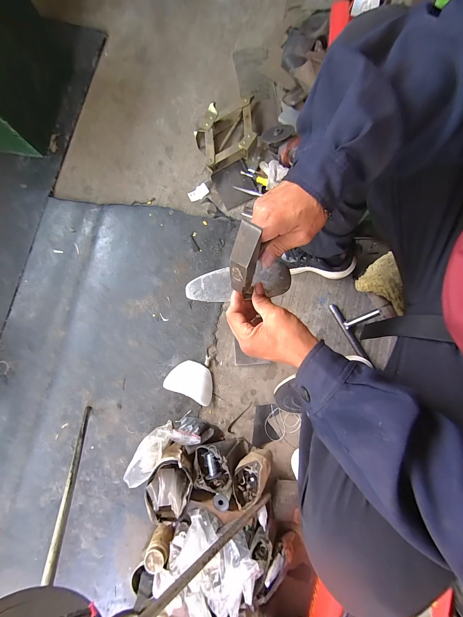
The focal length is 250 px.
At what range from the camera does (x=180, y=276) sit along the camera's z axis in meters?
0.748

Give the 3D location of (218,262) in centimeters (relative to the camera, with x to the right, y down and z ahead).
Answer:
(-3.9, -13.8, 76.1)

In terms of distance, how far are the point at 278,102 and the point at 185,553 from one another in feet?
3.846

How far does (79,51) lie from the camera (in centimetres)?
76.4

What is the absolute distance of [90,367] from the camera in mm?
695

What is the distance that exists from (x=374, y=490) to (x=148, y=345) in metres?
0.600

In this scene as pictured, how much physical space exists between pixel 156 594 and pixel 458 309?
2.413 feet

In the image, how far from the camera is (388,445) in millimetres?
227

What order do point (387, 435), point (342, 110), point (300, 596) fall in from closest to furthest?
point (387, 435)
point (342, 110)
point (300, 596)

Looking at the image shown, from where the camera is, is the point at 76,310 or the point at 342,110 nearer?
the point at 342,110

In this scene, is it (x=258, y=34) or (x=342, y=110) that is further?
(x=258, y=34)

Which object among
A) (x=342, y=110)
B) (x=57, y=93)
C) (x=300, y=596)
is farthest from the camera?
(x=57, y=93)

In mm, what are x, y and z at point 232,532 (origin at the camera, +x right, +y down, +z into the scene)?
(1, 426, 480)

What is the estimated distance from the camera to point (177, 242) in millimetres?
757

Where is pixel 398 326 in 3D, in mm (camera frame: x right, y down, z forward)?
(242, 26, 366)

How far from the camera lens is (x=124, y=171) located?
2.679 ft

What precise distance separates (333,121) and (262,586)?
30.96 inches

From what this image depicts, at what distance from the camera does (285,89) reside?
76.4 centimetres

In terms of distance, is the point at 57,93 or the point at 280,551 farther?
the point at 57,93

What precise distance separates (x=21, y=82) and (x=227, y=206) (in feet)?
2.030

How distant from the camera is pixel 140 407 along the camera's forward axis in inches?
26.60

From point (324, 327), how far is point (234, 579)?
569 mm

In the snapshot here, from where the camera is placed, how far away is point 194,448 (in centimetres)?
61.1
